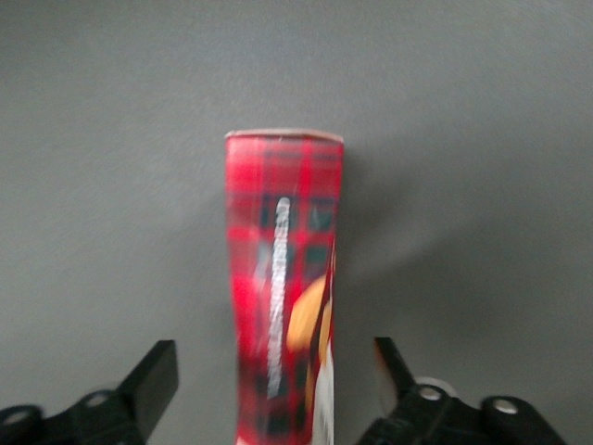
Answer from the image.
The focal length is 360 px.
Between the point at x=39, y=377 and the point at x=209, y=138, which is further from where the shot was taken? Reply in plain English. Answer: Between the point at x=39, y=377 and the point at x=209, y=138, the one that lies farther from the camera is the point at x=39, y=377.
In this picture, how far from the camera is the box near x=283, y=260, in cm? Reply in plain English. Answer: The box near x=283, y=260 sits 13.5cm from the camera.
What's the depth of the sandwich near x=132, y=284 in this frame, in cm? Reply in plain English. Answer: I don't see any sandwich in this image.
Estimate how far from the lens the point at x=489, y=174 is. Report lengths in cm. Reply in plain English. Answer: The distance from the camera to the point at x=489, y=174 is 21.3cm.
